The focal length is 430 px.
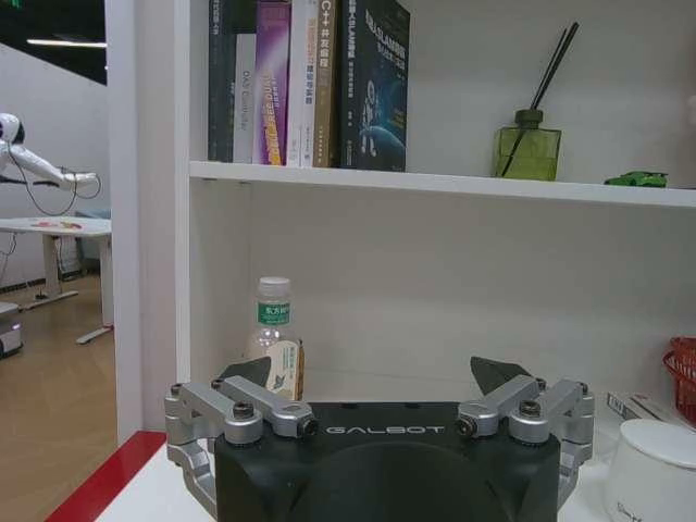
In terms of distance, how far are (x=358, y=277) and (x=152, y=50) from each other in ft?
1.649

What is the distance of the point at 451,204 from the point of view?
68.9cm

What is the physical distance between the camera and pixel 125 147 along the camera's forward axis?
28.47 inches

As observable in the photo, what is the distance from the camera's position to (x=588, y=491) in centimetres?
46.5

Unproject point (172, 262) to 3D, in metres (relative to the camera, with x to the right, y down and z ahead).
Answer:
(-0.312, -0.009, 0.753)

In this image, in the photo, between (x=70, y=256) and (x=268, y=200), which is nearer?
(x=268, y=200)

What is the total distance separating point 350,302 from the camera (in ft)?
2.396

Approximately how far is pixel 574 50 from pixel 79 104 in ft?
16.989

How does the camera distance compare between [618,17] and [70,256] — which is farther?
[70,256]

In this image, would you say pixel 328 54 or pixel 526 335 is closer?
pixel 328 54

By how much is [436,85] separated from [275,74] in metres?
0.268

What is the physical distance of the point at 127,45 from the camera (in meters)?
0.694

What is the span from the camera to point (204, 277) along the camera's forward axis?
0.548 metres

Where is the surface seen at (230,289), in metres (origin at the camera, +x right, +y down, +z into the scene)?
(-0.180, 0.033, 0.647)

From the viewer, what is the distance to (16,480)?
1489 millimetres

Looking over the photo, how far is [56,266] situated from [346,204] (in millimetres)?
3860

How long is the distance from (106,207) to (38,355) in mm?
2325

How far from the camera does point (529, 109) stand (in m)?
0.623

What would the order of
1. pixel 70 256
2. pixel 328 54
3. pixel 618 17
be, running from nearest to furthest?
pixel 328 54 < pixel 618 17 < pixel 70 256

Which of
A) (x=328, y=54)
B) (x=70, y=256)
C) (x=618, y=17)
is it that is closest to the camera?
(x=328, y=54)

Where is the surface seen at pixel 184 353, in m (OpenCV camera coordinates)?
(-0.183, 0.095, 0.475)

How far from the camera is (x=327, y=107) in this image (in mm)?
498

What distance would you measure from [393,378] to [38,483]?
147.8 centimetres
